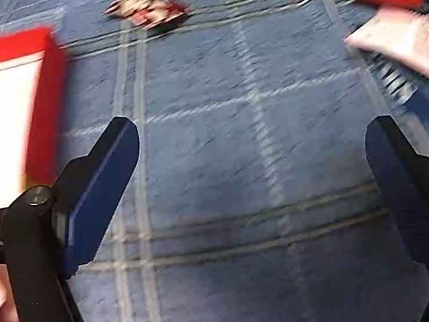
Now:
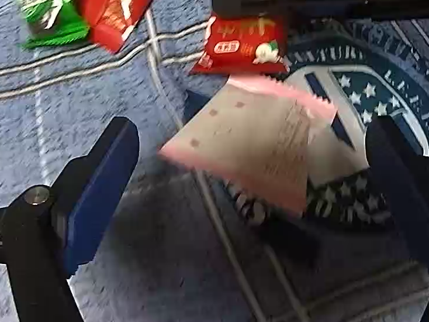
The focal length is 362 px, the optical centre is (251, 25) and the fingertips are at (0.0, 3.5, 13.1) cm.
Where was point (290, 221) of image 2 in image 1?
[427, 97]
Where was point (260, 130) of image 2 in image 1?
[407, 34]
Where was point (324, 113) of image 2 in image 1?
out of view
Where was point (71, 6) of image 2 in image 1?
out of view
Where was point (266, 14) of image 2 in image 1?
out of view
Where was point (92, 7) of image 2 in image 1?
out of view
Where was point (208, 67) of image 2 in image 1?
out of view
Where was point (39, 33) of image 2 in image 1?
out of view
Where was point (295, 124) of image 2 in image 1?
[428, 39]
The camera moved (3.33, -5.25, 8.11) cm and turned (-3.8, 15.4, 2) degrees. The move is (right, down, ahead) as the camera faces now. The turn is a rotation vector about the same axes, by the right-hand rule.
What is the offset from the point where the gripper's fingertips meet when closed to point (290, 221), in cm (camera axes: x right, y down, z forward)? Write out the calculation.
Match in image 1: (427, 97)
Lens distortion: too large to triangulate
Depth by eye ≈ 13.0 cm
Right of the camera ≈ 1.6 cm
Down from the camera ≈ 7.9 cm
From the fingertips = (right, down, depth) − fingertips = (1.6, 7.9, 13.0) − (0.0, 3.5, 13.1) = (1.6, 4.4, -0.1) cm
If I closed now, would that point be between the fingertips? no
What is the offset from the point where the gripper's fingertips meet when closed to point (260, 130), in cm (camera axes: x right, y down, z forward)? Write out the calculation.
Match in image 1: (407, 34)
Lens distortion: significant, but it mostly cancels in the depth
With the camera's turn undone = (407, 34) rotated by (3.8, -15.4, -2) degrees = (301, 7)
Disparity in y = 7 − 130 = -123 px
Pixels from centre = 7 − 25 = -18 px
Depth = (focal length × move down − pixels from centre × move ahead) ÷ disparity = (362 × (-5.25) − (-18) × 8.11) ÷ (-123) = (-1900.5 − (-145.98)) ÷ (-123) = -1754.52 ÷ (-123) = 14.3 cm
Right of the camera ≈ 0.4 cm
Down from the camera ≈ 4.3 cm
From the fingertips = (right, down, depth) − fingertips = (0.4, 4.3, 14.3) − (0.0, 3.5, 13.1) = (0.4, 0.8, 1.2) cm
If I closed now, would that point be between the fingertips? maybe
